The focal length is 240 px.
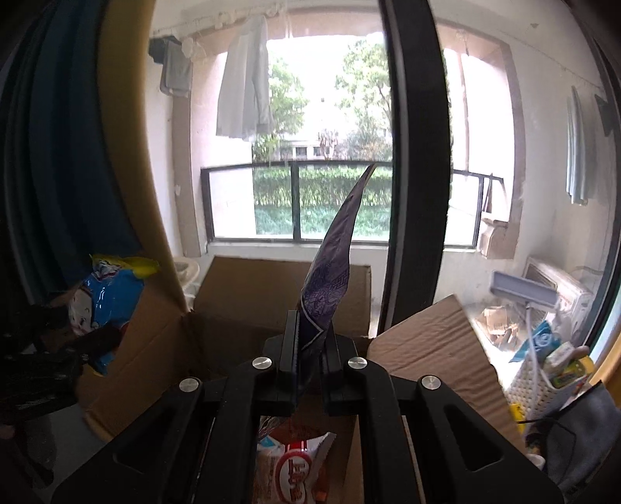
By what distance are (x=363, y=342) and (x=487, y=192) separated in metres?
1.975

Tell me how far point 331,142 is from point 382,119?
41.8cm

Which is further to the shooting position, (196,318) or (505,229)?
(505,229)

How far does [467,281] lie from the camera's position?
161.2 cm

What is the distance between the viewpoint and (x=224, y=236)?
6.439ft

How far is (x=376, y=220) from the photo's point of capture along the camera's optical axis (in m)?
1.750

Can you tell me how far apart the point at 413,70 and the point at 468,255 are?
183.9 centimetres

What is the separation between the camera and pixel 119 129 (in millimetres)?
193

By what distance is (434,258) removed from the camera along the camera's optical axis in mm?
306

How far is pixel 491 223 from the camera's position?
4.794 feet

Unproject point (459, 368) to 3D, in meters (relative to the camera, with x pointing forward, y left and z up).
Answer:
(0.145, -0.121, -0.092)

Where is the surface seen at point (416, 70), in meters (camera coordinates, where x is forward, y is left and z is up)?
(0.224, -0.145, 0.243)

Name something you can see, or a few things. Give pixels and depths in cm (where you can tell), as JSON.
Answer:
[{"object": "flat purple snack bag", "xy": [330, 279], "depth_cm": 10.0}, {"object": "grey cloth", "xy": [575, 434]}, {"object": "box", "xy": [252, 295], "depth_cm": 33.8}, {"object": "red-and-white packet", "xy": [295, 469]}, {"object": "dark window post", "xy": [415, 175]}]

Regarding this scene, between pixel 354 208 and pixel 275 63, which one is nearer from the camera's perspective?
pixel 354 208

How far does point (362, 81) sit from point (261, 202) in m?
1.210

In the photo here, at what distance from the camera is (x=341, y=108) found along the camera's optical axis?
1459mm

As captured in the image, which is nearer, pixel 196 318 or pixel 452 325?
pixel 452 325

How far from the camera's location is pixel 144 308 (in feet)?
0.858
